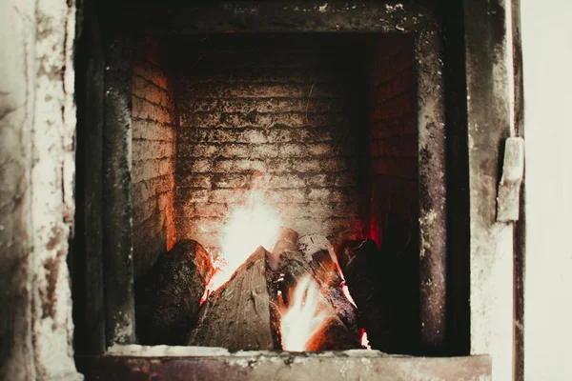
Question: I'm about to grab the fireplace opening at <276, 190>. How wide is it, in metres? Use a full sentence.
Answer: The real width of the fireplace opening at <276, 190> is roughly 0.457 metres.

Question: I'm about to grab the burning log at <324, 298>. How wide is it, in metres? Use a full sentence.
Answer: The real width of the burning log at <324, 298> is roughly 0.085 metres.

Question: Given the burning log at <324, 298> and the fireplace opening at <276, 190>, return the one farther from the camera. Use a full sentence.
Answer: Of the burning log at <324, 298> and the fireplace opening at <276, 190>, the one farther from the camera is the fireplace opening.

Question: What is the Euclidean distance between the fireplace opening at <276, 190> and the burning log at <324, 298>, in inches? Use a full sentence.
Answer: Measured in 3D, the distance from the fireplace opening at <276, 190> to the burning log at <324, 298> is 9.7 inches.

